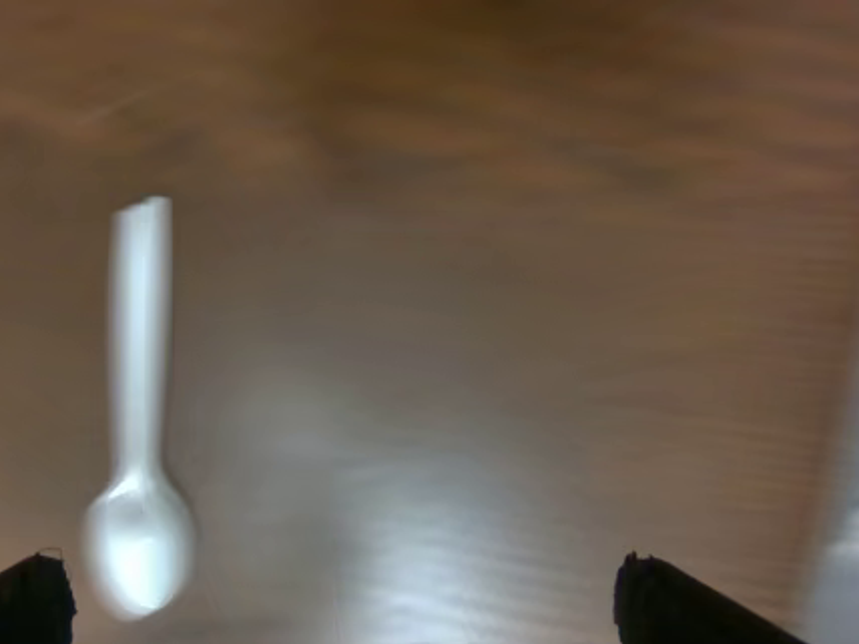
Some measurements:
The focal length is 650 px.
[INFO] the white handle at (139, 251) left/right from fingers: left: 0.072 m
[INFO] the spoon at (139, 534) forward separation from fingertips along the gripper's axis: 0.130 m
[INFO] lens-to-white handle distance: 0.236 m
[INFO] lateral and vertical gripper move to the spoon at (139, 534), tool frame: left: 0.078 m / down: 0.102 m
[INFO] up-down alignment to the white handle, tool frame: up: 0.004 m
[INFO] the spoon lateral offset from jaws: left: 0.078 m
